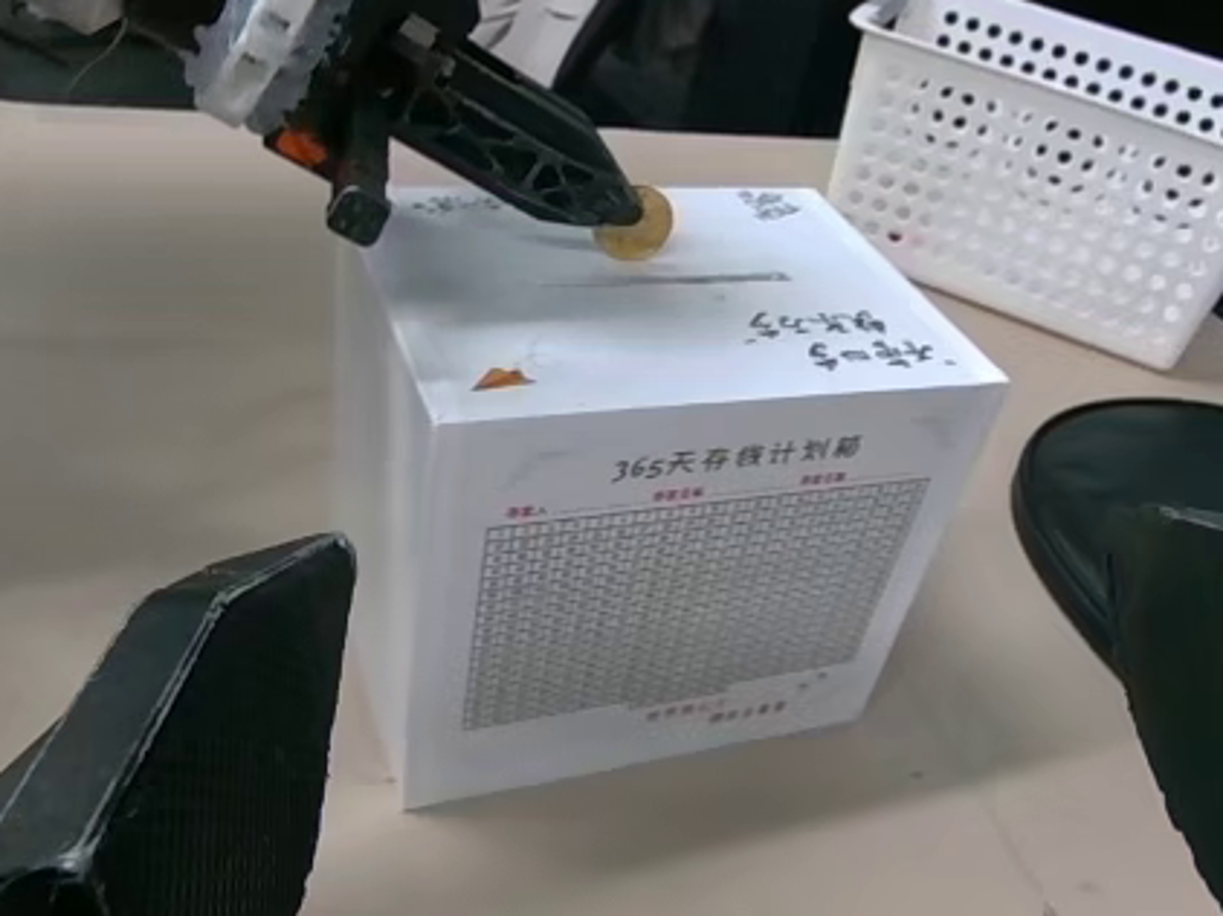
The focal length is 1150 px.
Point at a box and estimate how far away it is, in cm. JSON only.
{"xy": [647, 494], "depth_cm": 28.9}
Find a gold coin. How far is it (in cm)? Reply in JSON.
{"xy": [630, 244], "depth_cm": 32.4}
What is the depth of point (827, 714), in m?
0.382
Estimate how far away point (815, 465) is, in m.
0.304
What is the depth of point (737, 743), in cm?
37.6
